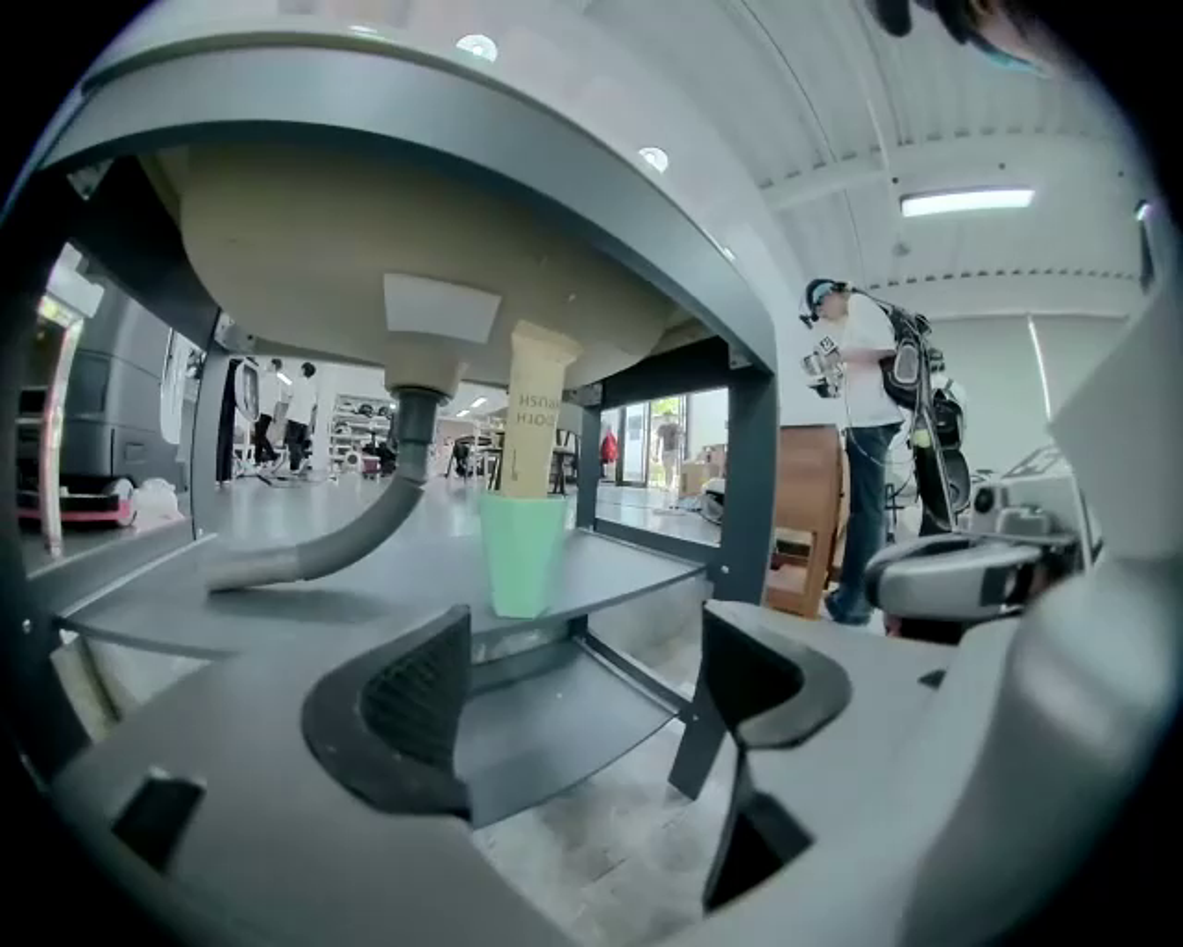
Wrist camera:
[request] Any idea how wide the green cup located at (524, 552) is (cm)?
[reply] 5.6
